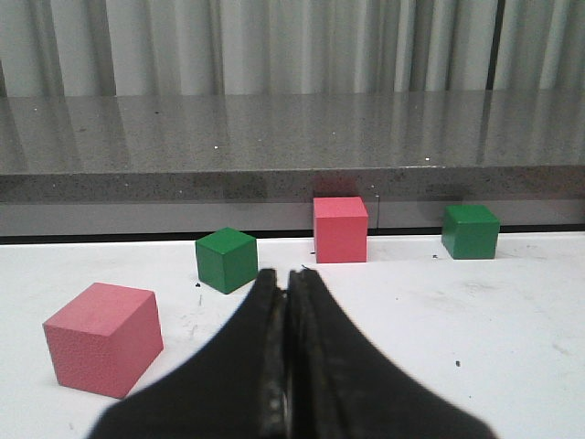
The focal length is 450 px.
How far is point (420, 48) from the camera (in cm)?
114.7
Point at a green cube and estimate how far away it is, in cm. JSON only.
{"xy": [225, 260], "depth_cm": 46.0}
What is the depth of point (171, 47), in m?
1.130
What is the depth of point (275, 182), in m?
0.567
